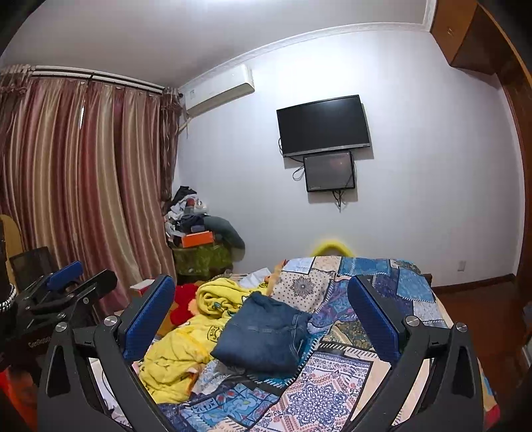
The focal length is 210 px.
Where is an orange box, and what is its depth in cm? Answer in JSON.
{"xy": [196, 239], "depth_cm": 167.3}
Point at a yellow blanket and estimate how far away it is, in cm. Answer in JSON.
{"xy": [172, 363], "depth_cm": 47.8}
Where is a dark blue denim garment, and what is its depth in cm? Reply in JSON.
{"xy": [265, 336], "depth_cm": 49.9}
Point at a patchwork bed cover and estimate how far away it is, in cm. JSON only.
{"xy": [340, 371], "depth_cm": 36.3}
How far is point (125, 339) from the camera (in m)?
0.066
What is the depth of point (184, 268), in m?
1.818
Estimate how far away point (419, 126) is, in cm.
113.4
